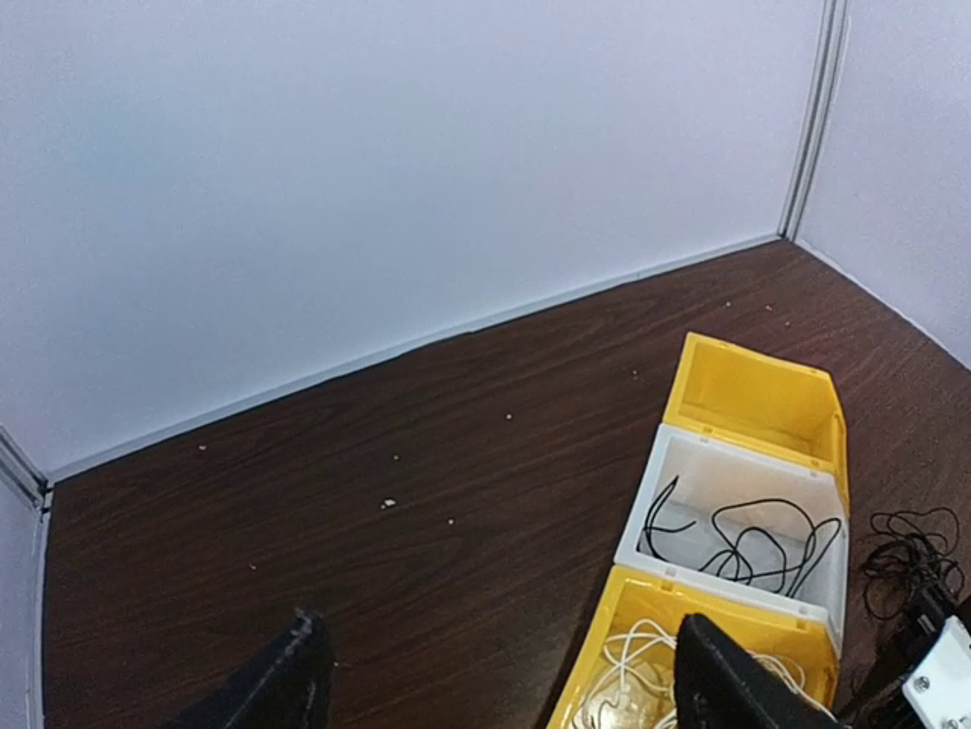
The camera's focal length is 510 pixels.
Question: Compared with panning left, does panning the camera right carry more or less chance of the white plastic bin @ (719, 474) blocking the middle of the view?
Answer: more

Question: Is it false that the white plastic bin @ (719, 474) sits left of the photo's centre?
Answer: yes

